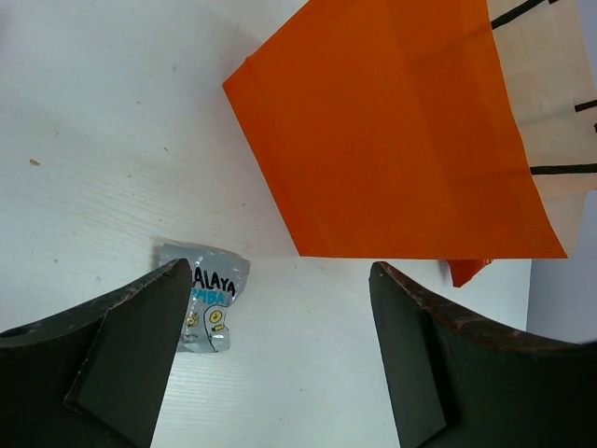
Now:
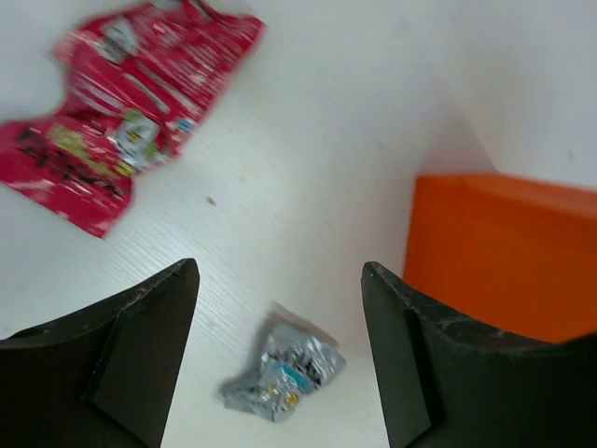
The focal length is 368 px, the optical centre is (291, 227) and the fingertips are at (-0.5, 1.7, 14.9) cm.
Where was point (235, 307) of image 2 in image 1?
[114, 254]
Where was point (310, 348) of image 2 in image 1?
[209, 263]
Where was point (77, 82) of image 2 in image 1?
out of view
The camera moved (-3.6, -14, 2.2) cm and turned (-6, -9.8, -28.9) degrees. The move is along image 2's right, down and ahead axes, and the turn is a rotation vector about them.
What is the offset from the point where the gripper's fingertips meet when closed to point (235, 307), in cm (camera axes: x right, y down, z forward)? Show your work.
In image 1: (114, 254)
Lens distortion: small
Without the rotation = (114, 254) rotated by (6, 9.8, 28.9) degrees = (200, 147)
Parallax in y = 147 - 307 = -160 px
Pixels from centre = 147 - 227 = -80 px
Depth = (focal length * move down - pixels from centre * move ahead) / parallax = (368 * (-14) - (-80) * 2.2) / (-160) = (-5152 - (-176)) / (-160) = -4976 / (-160) = 31.1 cm
Right of the camera = (x - centre x) * depth / focal length = (235 - 291) * 31.1 / 368 = -4.7 cm
Down from the camera = (y - centre y) * depth / focal length = (307 - 227) * 31.1 / 368 = 6.8 cm
From the fingertips = (right, down, depth) - fingertips = (-4.7, 6.8, 31.1) - (-0.5, 1.7, 14.9) = (-4.2, 5.1, 16.2) cm
If I closed now, would that point be between the fingertips? no
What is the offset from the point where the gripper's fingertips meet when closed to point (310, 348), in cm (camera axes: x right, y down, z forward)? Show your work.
In image 1: (209, 263)
Lens distortion: small
Without the rotation = (209, 263) rotated by (6, 9.8, 28.9) degrees = (273, 198)
Parallax in y = 198 - 348 = -150 px
Pixels from centre = 198 - 227 = -29 px
Depth = (focal length * move down - pixels from centre * move ahead) / parallax = (368 * (-14) - (-29) * 2.2) / (-150) = (-5152 - (-63.8)) / (-150) = -5088.2 / (-150) = 33.9 cm
Right of the camera = (x - centre x) * depth / focal length = (310 - 291) * 33.9 / 368 = 1.8 cm
Down from the camera = (y - centre y) * depth / focal length = (348 - 227) * 33.9 / 368 = 11.1 cm
From the fingertips = (right, down, depth) - fingertips = (1.8, 11.1, 33.9) - (-0.5, 1.7, 14.9) = (2.3, 9.4, 19.0) cm
If I closed now, would that point be between the fingertips? no
